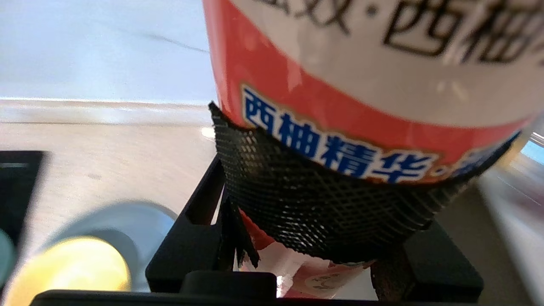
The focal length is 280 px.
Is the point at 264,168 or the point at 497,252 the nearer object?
the point at 264,168

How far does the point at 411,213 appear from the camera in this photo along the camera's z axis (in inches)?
2.47

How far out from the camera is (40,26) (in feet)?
1.08

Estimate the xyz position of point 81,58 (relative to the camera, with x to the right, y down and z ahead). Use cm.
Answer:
(-26.3, -13.4, 37.5)

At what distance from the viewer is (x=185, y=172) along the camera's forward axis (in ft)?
1.50

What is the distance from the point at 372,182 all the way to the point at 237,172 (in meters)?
0.03

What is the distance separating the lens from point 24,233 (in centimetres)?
36.3

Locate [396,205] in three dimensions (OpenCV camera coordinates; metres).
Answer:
(0.027, 0.011, 0.060)

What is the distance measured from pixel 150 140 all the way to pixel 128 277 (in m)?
0.22

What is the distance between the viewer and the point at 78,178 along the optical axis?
0.41m

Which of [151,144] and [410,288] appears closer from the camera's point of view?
[410,288]

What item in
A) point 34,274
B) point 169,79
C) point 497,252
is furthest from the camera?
point 497,252

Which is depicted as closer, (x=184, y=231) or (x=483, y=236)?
(x=184, y=231)

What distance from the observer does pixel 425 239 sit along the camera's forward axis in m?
0.08

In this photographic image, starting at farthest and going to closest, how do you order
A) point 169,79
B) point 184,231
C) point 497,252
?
1. point 497,252
2. point 169,79
3. point 184,231

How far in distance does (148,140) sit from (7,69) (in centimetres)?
20.4

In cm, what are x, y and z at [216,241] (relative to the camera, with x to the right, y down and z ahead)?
(-1.6, 2.5, 8.0)

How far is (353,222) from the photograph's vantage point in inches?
2.57

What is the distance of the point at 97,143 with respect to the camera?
45.1cm

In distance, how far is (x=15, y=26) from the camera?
326mm

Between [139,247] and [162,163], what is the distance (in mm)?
138

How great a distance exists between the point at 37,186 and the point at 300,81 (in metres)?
0.50

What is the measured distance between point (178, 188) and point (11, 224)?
0.22 meters
